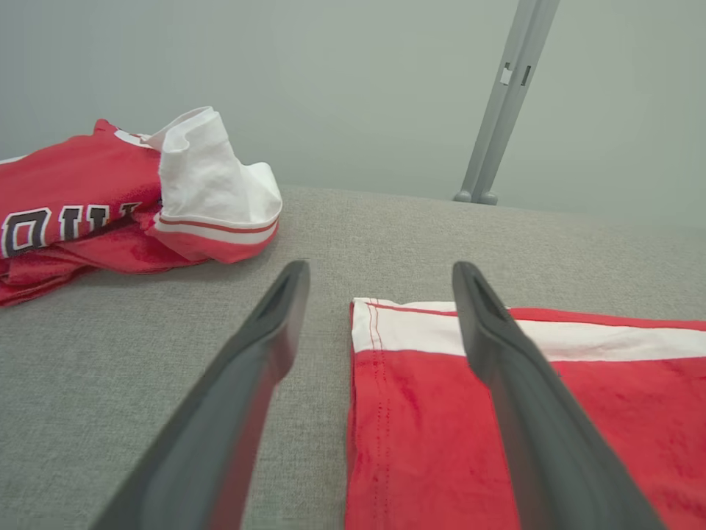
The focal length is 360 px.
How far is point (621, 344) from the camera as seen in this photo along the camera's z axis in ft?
0.75

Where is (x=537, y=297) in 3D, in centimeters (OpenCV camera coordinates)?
(15.6, 2.8, 29.9)

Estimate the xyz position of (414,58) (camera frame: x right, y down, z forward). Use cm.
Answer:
(10.6, -35.9, 60.8)

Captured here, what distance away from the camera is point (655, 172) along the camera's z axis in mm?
766

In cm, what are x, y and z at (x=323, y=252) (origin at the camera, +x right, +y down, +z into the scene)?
(-2.6, -1.1, 31.5)

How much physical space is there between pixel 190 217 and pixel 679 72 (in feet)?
2.97

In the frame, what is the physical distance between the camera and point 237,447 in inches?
2.53

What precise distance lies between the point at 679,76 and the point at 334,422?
2.968 feet

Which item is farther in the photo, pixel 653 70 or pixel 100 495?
pixel 653 70

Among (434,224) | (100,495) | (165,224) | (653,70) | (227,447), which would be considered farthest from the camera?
(653,70)

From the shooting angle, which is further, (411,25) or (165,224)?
(411,25)

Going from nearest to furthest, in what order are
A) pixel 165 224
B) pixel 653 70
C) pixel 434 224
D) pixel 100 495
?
pixel 100 495 < pixel 165 224 < pixel 434 224 < pixel 653 70

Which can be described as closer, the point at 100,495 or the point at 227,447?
the point at 227,447

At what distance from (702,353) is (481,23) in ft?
1.93

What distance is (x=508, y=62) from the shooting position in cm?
62.0

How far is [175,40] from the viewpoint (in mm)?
576

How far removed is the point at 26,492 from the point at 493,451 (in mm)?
223

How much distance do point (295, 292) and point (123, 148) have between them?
0.25 metres

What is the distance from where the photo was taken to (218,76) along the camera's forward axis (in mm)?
613

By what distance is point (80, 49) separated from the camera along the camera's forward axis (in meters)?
0.58

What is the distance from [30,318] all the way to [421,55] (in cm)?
63.4

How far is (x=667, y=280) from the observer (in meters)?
0.35

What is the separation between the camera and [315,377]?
0.727 ft
